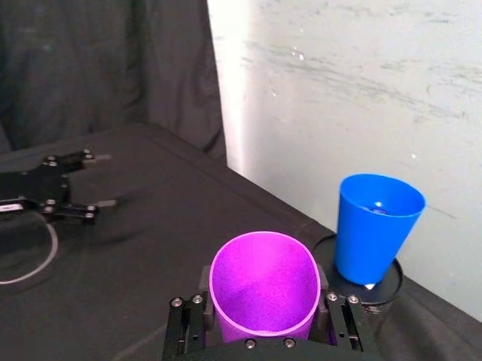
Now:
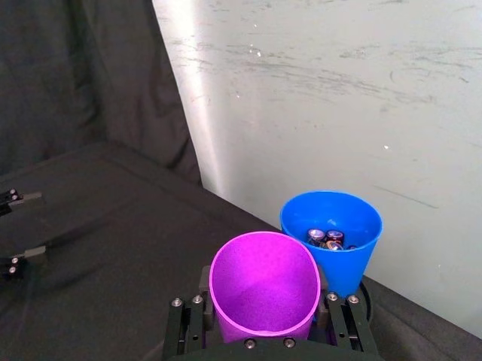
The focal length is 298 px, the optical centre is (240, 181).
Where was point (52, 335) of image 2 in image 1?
[109, 278]
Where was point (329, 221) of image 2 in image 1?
[376, 203]
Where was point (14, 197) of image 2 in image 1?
[88, 156]
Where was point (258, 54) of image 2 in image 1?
[301, 57]
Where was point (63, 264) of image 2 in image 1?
[114, 223]
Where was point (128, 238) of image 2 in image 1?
[171, 209]
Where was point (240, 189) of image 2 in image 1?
[263, 183]
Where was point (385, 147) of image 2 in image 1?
[413, 155]
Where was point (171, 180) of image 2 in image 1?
[209, 164]
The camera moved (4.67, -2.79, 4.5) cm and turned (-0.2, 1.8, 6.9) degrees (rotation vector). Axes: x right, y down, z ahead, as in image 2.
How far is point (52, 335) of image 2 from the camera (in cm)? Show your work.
Same point in image 1: (109, 278)
Lens distortion: small
With the camera's turn undone = (109, 278) rotated by (0.2, -1.8, -6.9) degrees = (111, 294)
Parallax in x = 111 − 52 = 59 px
Pixels from centre = 111 − 240 = -129 px
Depth = (focal length × move right − pixels from centre × move ahead) ÷ parallax = (298 × 4.67 − (-129) × 4.5) ÷ 59 = (1391.66 − (-580.5)) ÷ 59 = 1972.16 ÷ 59 = 33.4 cm
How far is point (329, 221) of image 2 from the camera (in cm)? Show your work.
Same point in image 1: (376, 203)
Lens distortion: small
With the camera's turn undone = (376, 203) rotated by (0.2, -1.8, -6.9) degrees = (366, 186)
Parallax in x = 366 − 329 = 37 px
Pixels from centre = 366 − 240 = 126 px
Depth = (focal length × move right − pixels from centre × move ahead) ÷ parallax = (298 × 4.67 − 126 × 4.5) ÷ 37 = (1391.66 − 567) ÷ 37 = 824.66 ÷ 37 = 22.3 cm
